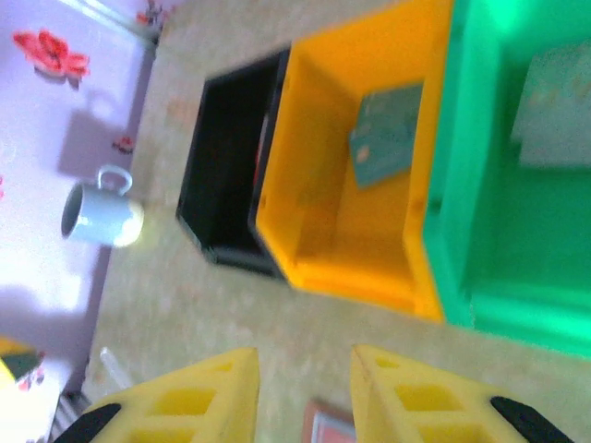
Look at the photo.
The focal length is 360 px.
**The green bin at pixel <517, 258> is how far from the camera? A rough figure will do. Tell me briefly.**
The distance from the camera to the green bin at pixel <517, 258> is 20 cm.

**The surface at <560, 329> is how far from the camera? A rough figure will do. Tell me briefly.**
The distance from the camera to the surface at <560, 329> is 16 cm.

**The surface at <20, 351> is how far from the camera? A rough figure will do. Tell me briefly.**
The distance from the camera to the surface at <20, 351> is 26 cm.

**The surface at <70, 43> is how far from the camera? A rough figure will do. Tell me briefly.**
The distance from the camera to the surface at <70, 43> is 67 cm.

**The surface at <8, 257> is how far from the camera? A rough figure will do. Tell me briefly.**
The distance from the camera to the surface at <8, 257> is 61 cm.

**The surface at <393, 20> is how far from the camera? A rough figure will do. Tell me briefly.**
The distance from the camera to the surface at <393, 20> is 21 cm.

